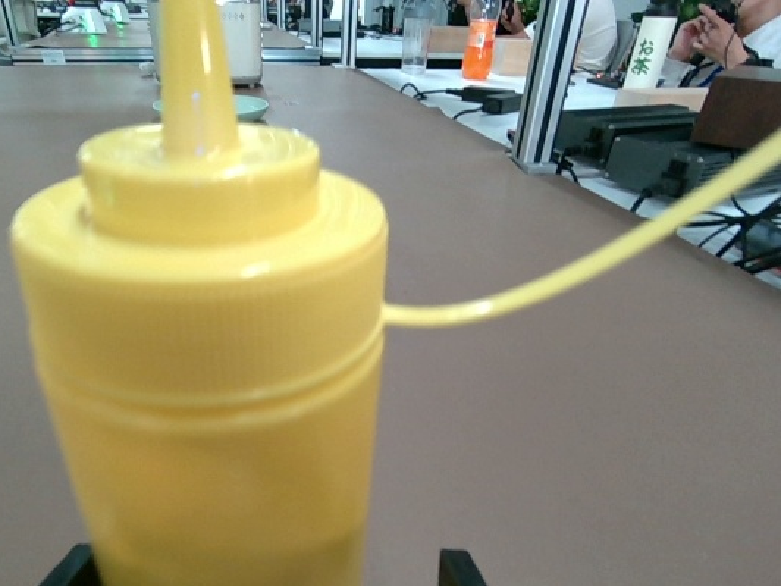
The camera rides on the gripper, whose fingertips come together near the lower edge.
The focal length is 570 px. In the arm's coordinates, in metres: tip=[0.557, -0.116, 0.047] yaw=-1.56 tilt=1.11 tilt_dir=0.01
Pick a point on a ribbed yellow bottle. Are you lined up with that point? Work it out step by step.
Ribbed yellow bottle: pixel (201, 275)
Spot straight below the gripper: (277, 561)
Error right in the image: about -0.005 m
Error up in the image: about -0.035 m (measured in the arm's xy plane; from this camera angle, the point appears above the landing spot)
Image right, in the arm's axes = (cos(yaw), sin(yaw)) = (cos(-1.56), sin(-1.56)) = (0.011, -1.000)
Image up, in the arm's axes = (-sin(yaw), cos(yaw)) = (1.000, 0.011)
Move = error right * image right + error up * image up = -0.005 * (0.011, -1.000) + (-0.035) * (1.000, 0.011) = (-0.035, 0.005) m
Target = tip + move = (0.557, -0.116) + (-0.035, 0.005) = (0.522, -0.111) m
Distance to move = sqrt((-0.035)^2 + 0.005^2) = 0.035 m
Lined up (within 0.02 m)? 0.035 >= 0.02, so no
